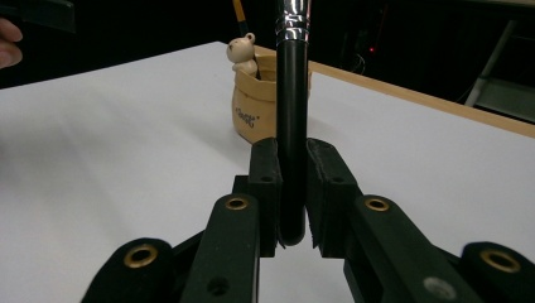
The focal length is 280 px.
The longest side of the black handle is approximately 6.7 cm.
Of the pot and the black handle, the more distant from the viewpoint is the pot.
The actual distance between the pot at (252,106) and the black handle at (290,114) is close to 18.0 cm.
